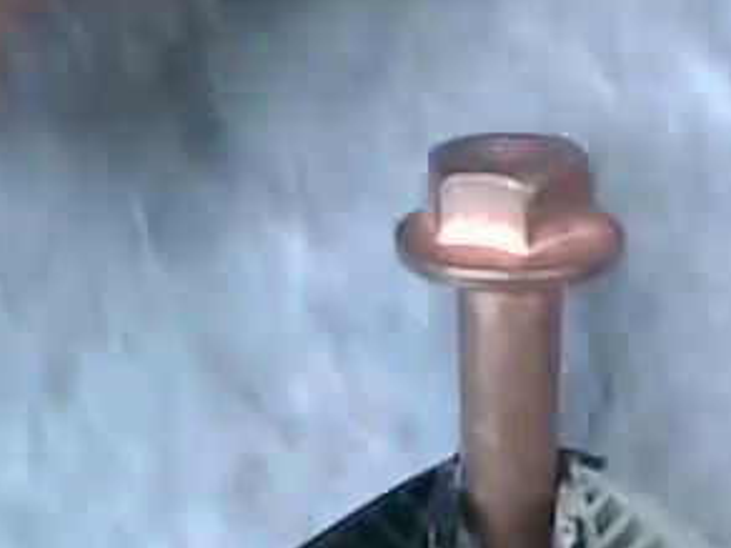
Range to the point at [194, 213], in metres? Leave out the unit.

0.125

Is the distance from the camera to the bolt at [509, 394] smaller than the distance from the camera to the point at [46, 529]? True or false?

True

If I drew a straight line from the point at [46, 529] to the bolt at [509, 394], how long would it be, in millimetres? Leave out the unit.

69

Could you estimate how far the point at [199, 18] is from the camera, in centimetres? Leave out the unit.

11.5

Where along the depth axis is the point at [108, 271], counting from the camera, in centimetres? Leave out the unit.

12.9

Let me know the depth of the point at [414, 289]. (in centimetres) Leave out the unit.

12.5

